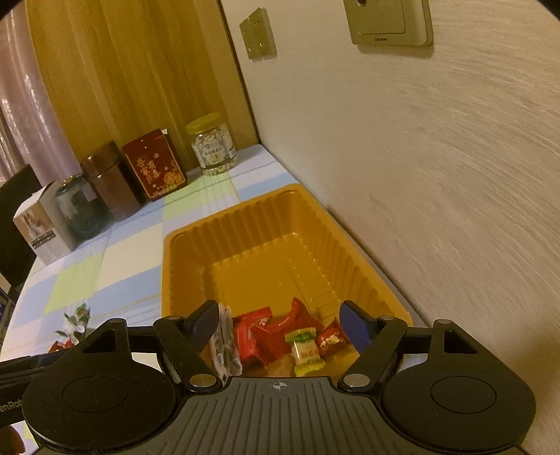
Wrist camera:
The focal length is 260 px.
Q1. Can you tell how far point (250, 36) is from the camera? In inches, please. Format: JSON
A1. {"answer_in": 14.8}

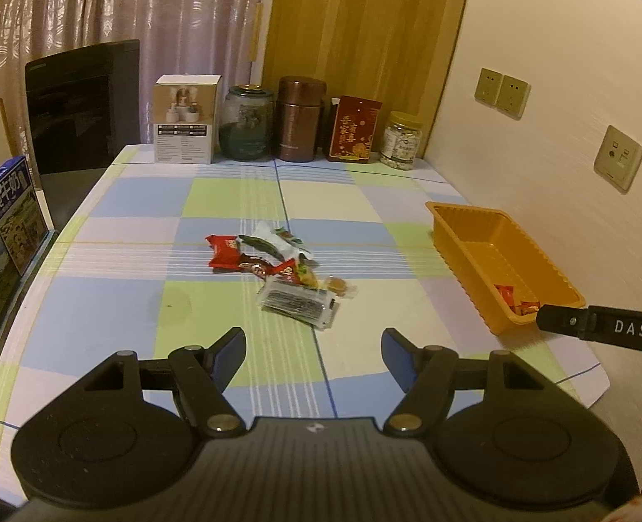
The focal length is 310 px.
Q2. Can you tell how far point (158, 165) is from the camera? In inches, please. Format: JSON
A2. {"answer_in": 23.4}

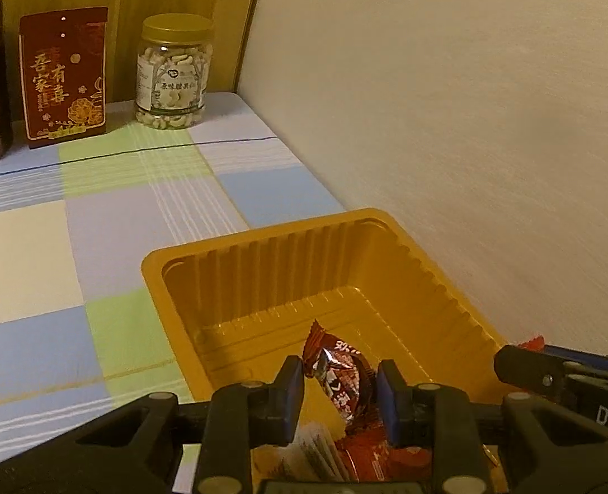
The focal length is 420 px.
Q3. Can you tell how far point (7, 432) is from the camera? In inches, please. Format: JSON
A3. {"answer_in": 8.3}

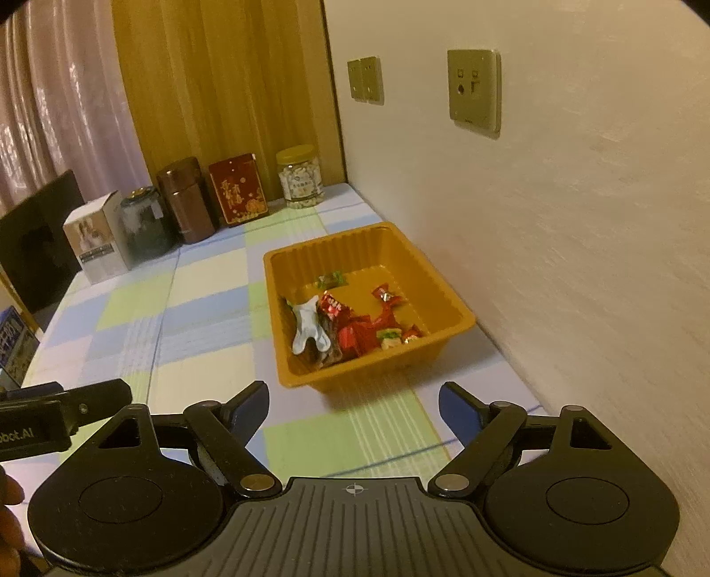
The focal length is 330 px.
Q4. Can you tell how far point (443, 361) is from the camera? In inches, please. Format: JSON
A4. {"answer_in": 15.3}

